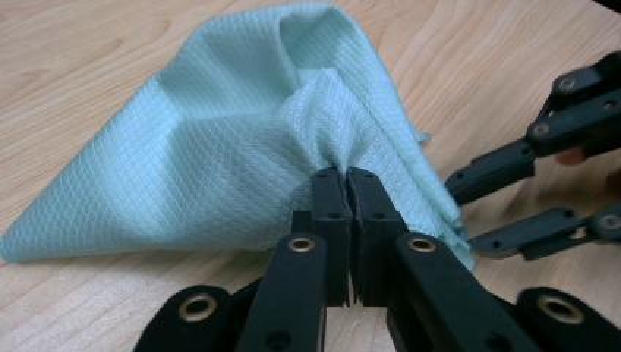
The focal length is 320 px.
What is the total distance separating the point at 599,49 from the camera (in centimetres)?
26.7

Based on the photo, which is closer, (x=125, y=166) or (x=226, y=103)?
(x=125, y=166)

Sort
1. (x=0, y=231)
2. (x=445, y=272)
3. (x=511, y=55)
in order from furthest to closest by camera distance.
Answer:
(x=511, y=55) > (x=0, y=231) > (x=445, y=272)

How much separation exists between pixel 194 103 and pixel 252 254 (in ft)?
0.22

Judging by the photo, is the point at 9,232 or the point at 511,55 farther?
the point at 511,55

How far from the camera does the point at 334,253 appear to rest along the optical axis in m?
0.08

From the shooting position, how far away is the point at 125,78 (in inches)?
7.13

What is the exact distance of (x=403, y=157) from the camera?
125 mm

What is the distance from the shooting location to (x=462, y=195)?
14.3 cm

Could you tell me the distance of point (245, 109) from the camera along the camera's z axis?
139mm

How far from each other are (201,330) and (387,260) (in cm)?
4.3

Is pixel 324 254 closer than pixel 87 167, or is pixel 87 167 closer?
pixel 324 254

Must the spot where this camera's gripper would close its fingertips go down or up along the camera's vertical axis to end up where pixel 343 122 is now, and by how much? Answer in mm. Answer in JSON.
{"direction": "up", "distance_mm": 25}

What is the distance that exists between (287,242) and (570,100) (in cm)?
13.8

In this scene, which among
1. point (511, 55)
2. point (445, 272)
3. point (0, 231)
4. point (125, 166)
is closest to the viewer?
point (445, 272)

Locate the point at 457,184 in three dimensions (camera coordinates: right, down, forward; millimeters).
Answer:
(65, 3, 140)

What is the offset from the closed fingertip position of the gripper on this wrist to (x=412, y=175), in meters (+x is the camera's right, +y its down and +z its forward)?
(0.029, -0.008, 0.008)

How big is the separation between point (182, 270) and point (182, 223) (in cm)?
3.6

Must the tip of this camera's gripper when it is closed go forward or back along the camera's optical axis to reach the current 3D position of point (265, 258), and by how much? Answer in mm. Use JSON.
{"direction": "forward", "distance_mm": 23}

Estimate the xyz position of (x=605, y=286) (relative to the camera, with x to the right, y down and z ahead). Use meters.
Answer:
(0.141, 0.053, 0.152)

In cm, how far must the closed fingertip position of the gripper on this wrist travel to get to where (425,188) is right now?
3.4

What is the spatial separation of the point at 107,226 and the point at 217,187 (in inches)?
1.91

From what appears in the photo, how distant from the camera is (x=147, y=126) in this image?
11.3cm

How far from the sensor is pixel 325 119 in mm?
104

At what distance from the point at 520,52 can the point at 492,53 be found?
2.7 cm

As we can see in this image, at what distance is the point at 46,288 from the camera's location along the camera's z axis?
120mm

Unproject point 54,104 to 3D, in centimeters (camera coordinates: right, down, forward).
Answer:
(-13.4, -3.7, 16.5)
